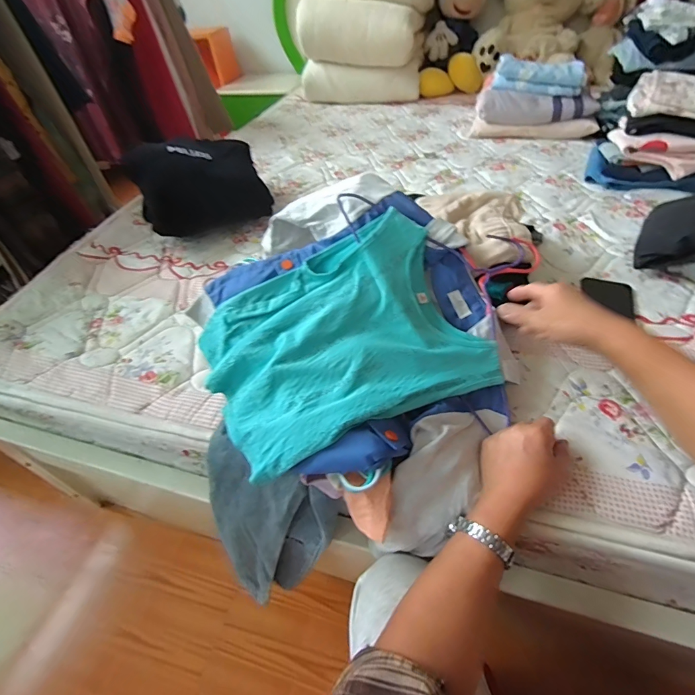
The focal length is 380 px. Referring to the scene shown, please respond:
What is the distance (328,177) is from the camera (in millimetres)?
1050

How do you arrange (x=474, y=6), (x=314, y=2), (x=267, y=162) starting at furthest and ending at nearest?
(x=474, y=6) > (x=314, y=2) > (x=267, y=162)

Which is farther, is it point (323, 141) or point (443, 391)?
point (323, 141)

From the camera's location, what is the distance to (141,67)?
1.182 metres

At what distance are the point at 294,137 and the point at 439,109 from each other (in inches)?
23.60

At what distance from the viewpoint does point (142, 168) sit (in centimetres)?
76.5

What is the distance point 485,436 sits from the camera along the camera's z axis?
0.470m

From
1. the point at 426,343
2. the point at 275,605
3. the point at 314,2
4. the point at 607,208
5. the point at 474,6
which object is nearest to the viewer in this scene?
the point at 426,343

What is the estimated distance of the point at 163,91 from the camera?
1.251m

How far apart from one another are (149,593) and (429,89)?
1.867m

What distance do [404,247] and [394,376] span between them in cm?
18.9

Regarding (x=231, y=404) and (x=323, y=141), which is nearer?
(x=231, y=404)

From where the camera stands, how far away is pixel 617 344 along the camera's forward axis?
384 millimetres

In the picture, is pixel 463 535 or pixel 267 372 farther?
pixel 267 372

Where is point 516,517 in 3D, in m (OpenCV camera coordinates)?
(0.173, 0.174, 0.385)

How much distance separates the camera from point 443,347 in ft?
1.608

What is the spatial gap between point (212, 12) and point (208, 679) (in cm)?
264.5

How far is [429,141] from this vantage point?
1241 millimetres

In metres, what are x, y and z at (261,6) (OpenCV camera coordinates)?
(-0.442, -1.744, 1.918)

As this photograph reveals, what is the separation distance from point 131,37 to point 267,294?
3.944 feet

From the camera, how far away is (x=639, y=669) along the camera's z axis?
587 millimetres

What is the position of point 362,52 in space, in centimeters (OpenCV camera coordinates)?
(5.6, -111.2, 141.4)

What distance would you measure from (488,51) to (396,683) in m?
1.907
